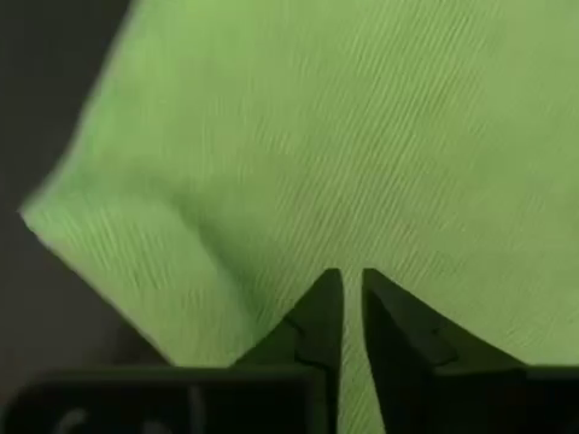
How far is the surface at 458,304 away from the surface at 530,318? Reply in plain English.
=> The distance separating the surface at 458,304 and the surface at 530,318 is roughly 24mm.
What is the distance between the camera and the surface at 530,318? Reply in plain English.
=> The distance from the camera to the surface at 530,318 is 120mm.
how far away is the surface at 122,298 from the camera in this shot
Reply in plain English.
=> The surface at 122,298 is at a depth of 110mm.
Distance between the surface at 122,298 and the surface at 51,160 please
Reply in plain English.
=> The distance from the surface at 122,298 to the surface at 51,160 is 48mm.
